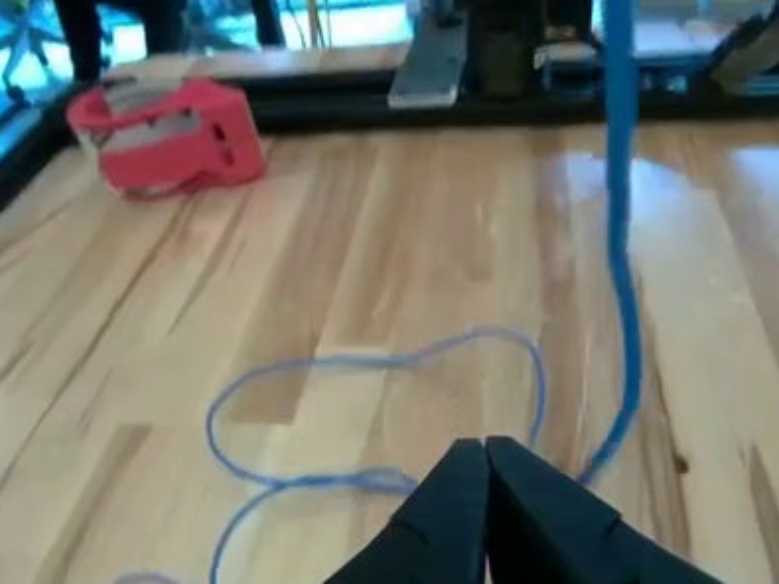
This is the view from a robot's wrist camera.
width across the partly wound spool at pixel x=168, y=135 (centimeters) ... 8.0
